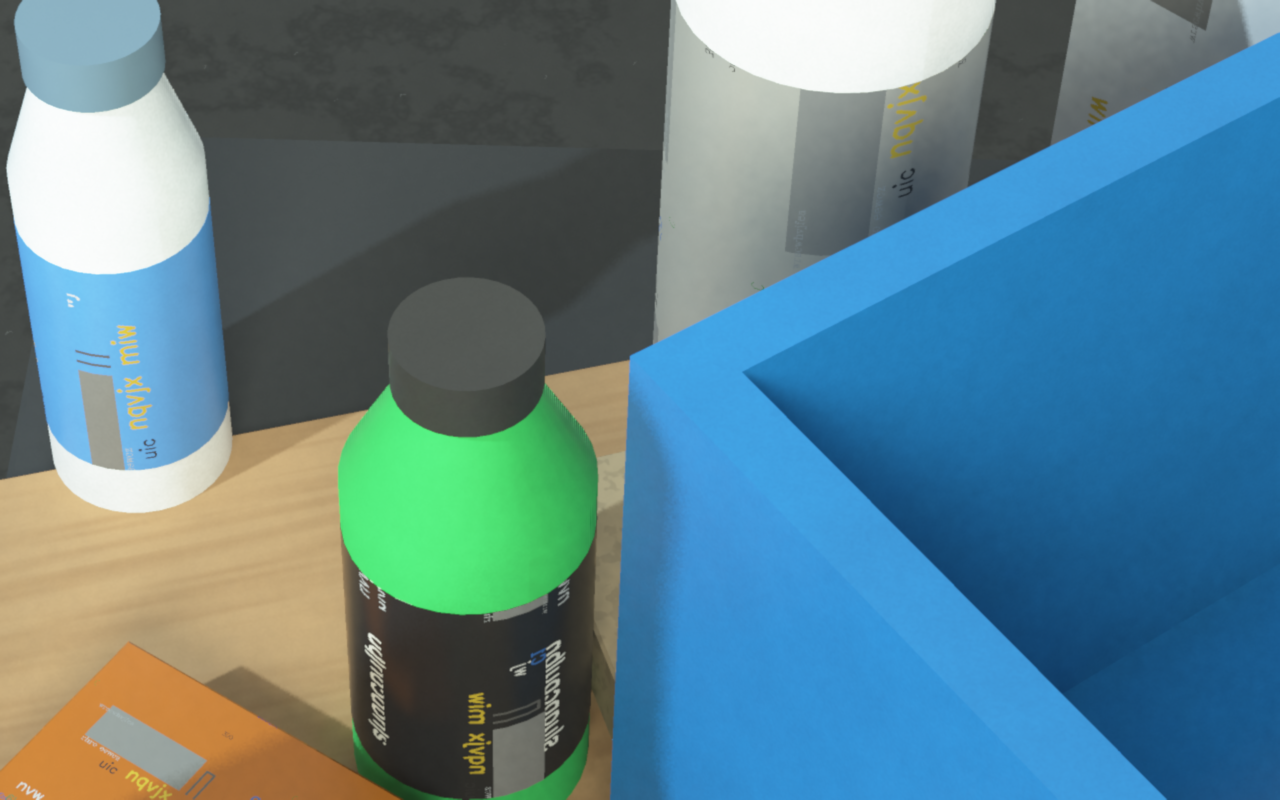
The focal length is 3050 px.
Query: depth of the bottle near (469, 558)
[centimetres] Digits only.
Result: 59.1
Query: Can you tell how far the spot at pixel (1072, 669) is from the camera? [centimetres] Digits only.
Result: 68.2
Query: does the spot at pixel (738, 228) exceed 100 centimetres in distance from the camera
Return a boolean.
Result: False
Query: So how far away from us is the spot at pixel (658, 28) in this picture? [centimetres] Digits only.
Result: 190.4
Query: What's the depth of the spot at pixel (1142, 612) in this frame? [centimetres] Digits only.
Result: 68.6
